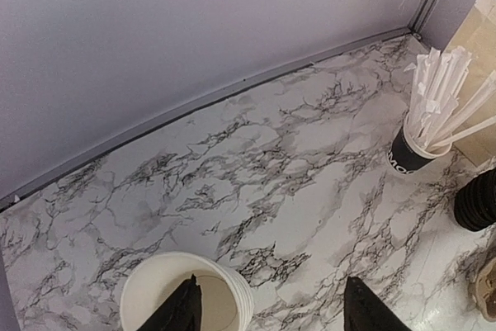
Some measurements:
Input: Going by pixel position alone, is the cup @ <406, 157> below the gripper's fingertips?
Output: no
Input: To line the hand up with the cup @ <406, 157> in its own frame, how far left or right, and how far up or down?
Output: right: 21.7 centimeters, down: 9.5 centimeters
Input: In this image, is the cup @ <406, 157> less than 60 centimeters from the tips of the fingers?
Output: yes
